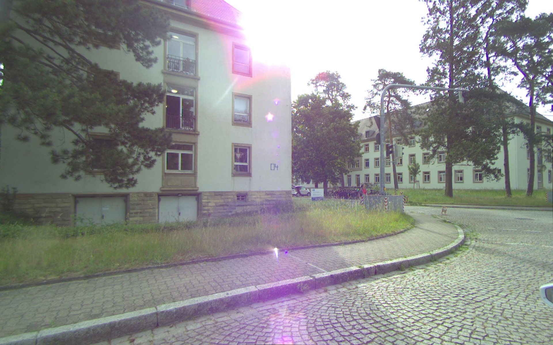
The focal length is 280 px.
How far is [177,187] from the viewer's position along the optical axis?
1777 cm

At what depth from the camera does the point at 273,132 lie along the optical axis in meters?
21.5

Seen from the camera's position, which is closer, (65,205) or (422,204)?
(65,205)

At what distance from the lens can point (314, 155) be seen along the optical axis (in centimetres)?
3349

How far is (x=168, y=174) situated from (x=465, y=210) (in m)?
17.5

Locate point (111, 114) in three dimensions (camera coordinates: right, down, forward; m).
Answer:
(-5.00, -1.73, 8.50)

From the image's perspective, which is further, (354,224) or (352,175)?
(352,175)

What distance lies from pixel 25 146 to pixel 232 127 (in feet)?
36.4

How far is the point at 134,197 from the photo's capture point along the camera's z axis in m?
16.6

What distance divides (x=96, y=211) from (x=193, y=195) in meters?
5.41

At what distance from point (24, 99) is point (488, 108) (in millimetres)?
32138

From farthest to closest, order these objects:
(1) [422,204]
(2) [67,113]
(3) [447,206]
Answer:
(1) [422,204]
(3) [447,206]
(2) [67,113]

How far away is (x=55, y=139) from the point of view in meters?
14.8

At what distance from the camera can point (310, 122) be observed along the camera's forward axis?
121ft

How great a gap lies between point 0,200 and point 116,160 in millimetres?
8821

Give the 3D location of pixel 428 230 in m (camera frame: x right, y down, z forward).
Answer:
(4.89, 1.75, 9.27)

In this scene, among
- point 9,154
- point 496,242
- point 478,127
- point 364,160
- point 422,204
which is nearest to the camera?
point 496,242

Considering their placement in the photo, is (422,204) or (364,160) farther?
(364,160)

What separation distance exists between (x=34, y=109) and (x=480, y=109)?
108 ft

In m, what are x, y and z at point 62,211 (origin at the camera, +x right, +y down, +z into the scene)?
(-11.31, 1.86, 14.86)

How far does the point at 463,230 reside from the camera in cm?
1010

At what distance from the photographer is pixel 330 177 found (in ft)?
116

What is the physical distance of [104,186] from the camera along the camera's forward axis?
1577cm
